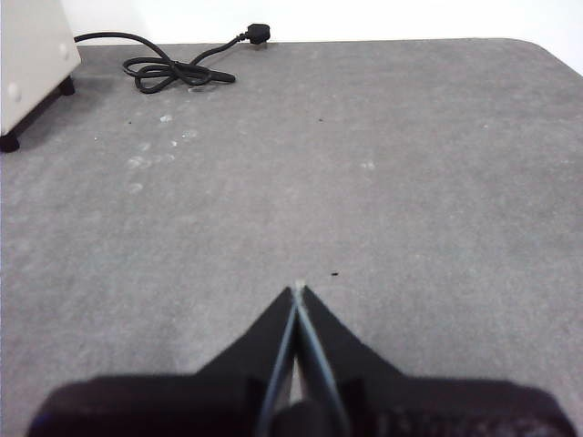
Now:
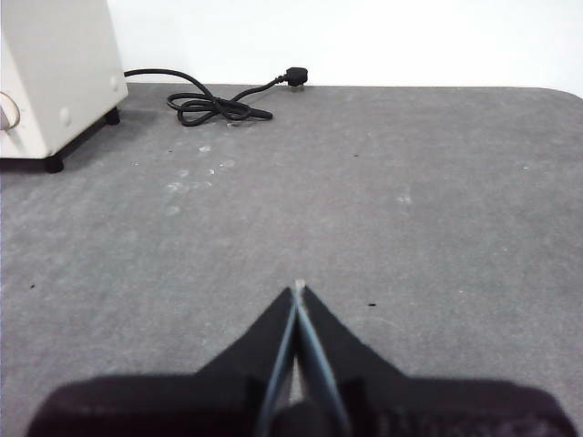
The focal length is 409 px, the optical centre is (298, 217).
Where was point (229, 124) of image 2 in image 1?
[190, 89]
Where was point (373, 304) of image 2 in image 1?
[336, 273]
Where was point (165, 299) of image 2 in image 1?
[133, 280]
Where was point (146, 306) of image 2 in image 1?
[114, 288]
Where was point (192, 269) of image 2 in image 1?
[159, 249]
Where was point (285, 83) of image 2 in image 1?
[247, 41]
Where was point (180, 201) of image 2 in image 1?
[143, 177]
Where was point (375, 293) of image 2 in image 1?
[338, 263]
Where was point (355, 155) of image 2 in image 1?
[320, 119]
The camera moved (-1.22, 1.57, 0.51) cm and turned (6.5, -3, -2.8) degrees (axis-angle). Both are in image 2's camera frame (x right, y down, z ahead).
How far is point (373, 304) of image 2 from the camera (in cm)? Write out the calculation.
In image 1: (336, 273)
Lens distortion: small
With the camera's turn undone = (336, 273) rotated by (-6.5, 3, 2.8) degrees = (355, 324)
Parallax in y = 324 - 304 = 20 px
Pixels from centre = 324 - 217 = 107 px
Depth = (focal length * move down - pixels from centre * move ahead) / parallax = (409 * 1.57 - 107 * 0.51) / 20 = (642.13 - 54.57) / 20 = 587.56 / 20 = 29.4 cm
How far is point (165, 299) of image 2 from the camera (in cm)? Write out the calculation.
In image 1: (133, 280)
Lens distortion: small
With the camera's turn undone = (133, 280) rotated by (-6.5, 3, 2.8) degrees = (150, 319)
Parallax in y = 319 - 299 = 20 px
Pixels from centre = 319 - 217 = 102 px
Depth = (focal length * move down - pixels from centre * move ahead) / parallax = (409 * 1.57 - 102 * 0.51) / 20 = (642.13 - 52.02) / 20 = 590.11 / 20 = 29.5 cm
